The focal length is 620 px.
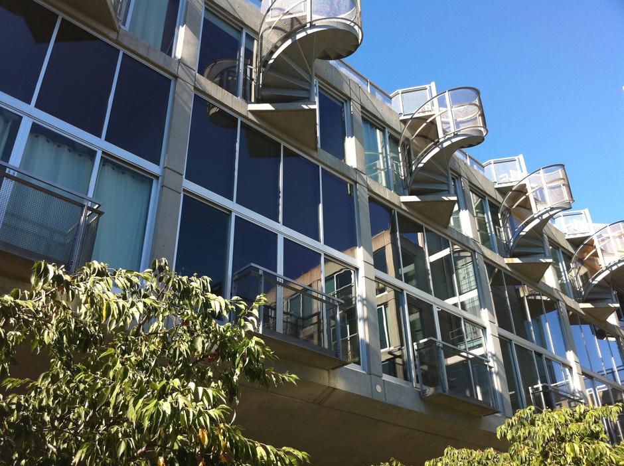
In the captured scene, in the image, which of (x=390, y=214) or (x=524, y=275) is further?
(x=524, y=275)

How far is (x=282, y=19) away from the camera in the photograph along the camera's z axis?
1426 cm

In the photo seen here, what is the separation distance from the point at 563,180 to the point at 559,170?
396mm

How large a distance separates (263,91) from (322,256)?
4.07 meters

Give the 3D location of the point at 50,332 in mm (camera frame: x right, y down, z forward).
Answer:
(-2365, 896, 5594)

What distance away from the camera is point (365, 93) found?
18.4 m

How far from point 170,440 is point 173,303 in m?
1.73

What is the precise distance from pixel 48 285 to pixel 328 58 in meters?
10.9

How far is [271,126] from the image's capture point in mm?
14266

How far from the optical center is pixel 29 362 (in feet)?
29.9

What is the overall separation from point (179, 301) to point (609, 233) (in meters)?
22.3

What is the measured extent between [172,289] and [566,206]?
17113mm

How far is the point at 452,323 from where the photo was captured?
16594mm

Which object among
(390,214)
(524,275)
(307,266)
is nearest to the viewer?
(307,266)

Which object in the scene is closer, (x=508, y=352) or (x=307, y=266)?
(x=307, y=266)

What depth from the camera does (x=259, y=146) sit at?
14.0 metres

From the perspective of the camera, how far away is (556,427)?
938cm

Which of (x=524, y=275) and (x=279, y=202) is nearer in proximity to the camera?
(x=279, y=202)

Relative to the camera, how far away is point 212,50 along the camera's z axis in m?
14.4

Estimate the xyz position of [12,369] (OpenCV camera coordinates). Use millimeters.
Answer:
(-4482, 2044, 9281)

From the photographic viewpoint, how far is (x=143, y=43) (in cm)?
1248

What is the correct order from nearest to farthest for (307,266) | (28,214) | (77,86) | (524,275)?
(28,214), (77,86), (307,266), (524,275)

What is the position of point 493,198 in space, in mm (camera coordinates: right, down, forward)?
(6522, -1252, 22250)
